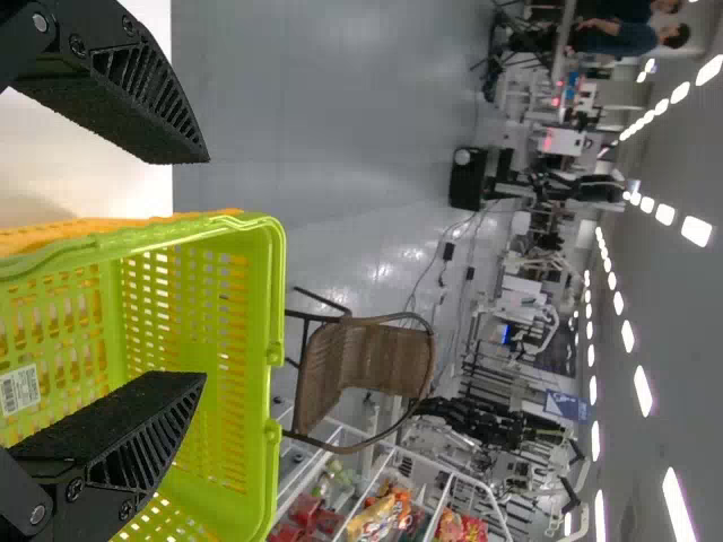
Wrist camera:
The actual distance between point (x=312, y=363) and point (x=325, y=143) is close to 3.6 ft.
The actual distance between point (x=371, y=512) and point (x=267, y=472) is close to 4.7 ft.
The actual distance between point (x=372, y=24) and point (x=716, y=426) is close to 14.4 ft.
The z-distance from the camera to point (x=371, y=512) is 5.5 ft.
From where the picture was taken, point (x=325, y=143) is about 7.1 ft away.
